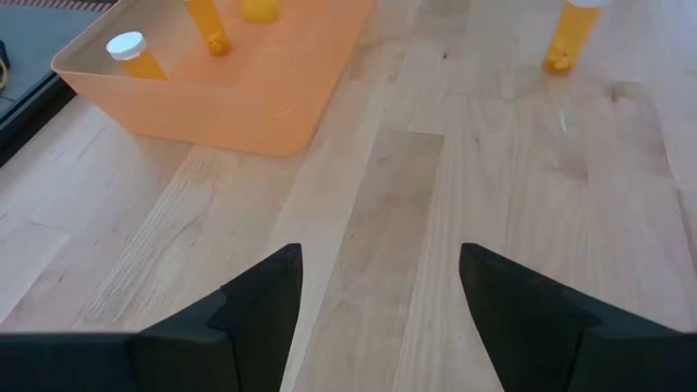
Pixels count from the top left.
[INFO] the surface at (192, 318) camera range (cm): 6
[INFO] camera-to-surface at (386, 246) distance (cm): 21
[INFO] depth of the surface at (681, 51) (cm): 27
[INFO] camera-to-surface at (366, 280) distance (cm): 20
